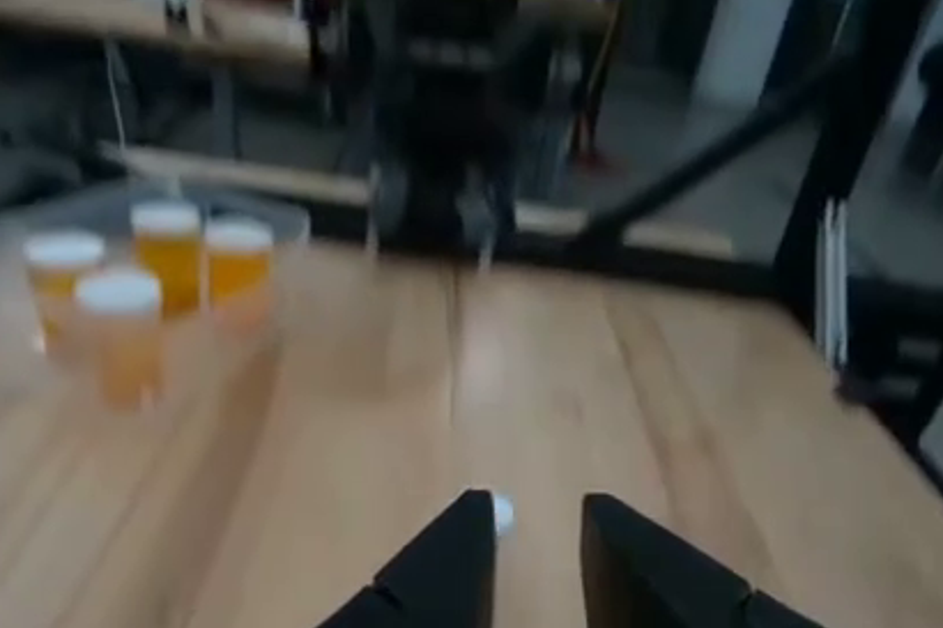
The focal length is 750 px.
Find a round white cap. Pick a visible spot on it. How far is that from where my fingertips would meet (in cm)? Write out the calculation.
Where the fingertips would meet: at (550, 534), depth ≈ 11.0 cm
Round white cap: at (166, 215), depth ≈ 51.1 cm
Ahead = object depth - fingertip depth = 51.1 - 11.0 = 40.1 cm
Right of the fingertips ≈ -22.7 cm
Down from the fingertips ≈ -15.0 cm
Straight-line distance = sqrt(ahead^2 + right^2 + down^2) = sqrt(40.1^2 + (-22.7)^2 + (-15.0)^2) = 48.5 cm
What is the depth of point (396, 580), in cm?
7.6
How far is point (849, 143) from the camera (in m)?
0.660
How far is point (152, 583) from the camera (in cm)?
33.0
